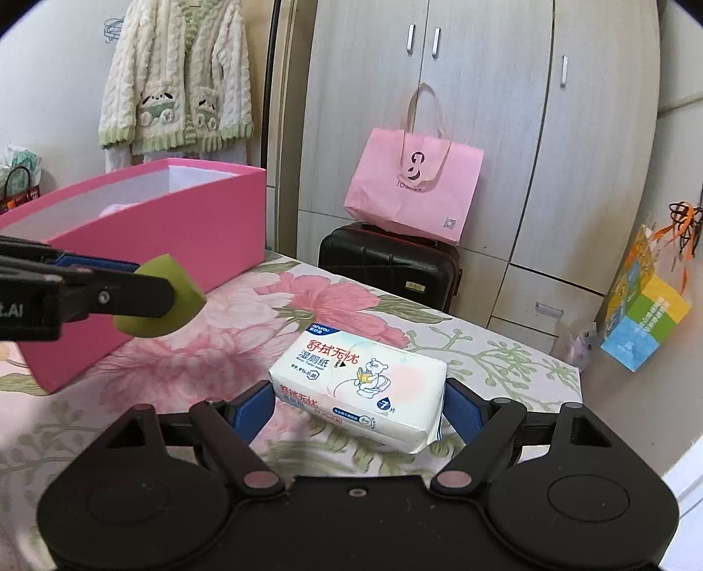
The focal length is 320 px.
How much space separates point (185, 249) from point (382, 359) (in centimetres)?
21.8

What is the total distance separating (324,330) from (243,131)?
43.73 inches

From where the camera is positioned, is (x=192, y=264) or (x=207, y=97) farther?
(x=207, y=97)

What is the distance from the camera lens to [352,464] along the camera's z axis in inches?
6.94

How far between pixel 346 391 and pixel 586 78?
98.0 cm

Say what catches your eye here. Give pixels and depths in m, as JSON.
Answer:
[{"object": "wipes pack", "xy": [358, 387], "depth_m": 0.129}]

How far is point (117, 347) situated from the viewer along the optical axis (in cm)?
22.3

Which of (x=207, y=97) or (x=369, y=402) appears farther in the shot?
(x=207, y=97)

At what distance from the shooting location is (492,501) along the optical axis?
0.047 metres

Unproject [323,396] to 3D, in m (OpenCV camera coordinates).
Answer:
(-0.013, 0.034, 0.128)

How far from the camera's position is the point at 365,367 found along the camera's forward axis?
0.137 meters

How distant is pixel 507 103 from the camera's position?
66.9 cm

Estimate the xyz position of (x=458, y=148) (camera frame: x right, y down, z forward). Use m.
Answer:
(0.256, -0.410, 0.721)

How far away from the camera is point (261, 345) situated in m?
0.255

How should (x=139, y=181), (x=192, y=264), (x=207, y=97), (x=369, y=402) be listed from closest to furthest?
1. (x=369, y=402)
2. (x=192, y=264)
3. (x=139, y=181)
4. (x=207, y=97)

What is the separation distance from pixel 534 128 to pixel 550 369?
73.1cm

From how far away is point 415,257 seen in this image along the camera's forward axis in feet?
2.549

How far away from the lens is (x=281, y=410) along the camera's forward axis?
204 mm
